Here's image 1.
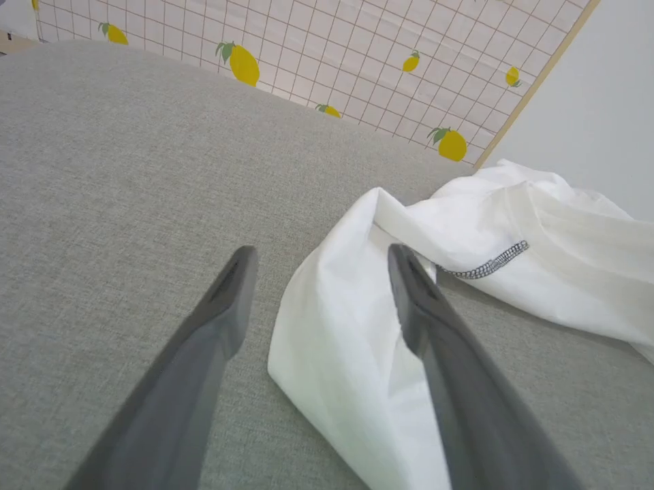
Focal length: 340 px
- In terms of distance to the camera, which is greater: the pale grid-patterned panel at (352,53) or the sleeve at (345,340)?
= pale grid-patterned panel
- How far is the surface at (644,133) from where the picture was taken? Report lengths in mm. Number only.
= 998
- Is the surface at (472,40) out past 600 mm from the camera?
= yes
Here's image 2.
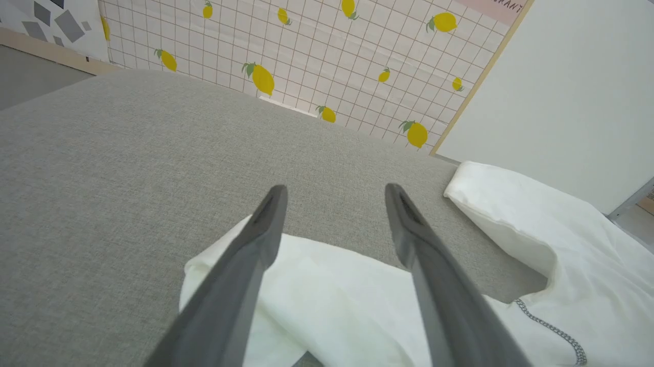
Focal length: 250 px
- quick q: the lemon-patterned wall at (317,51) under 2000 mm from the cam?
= yes
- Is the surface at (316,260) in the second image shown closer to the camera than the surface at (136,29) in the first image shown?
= yes
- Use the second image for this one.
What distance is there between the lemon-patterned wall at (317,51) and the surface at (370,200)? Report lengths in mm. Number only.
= 687
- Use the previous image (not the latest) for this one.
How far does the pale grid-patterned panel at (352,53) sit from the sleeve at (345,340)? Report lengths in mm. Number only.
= 814
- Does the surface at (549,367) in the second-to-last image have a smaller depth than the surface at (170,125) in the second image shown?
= yes
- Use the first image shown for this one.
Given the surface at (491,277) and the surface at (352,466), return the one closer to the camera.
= surface at (352,466)
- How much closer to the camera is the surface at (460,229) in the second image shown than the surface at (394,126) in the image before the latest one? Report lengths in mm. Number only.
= 616
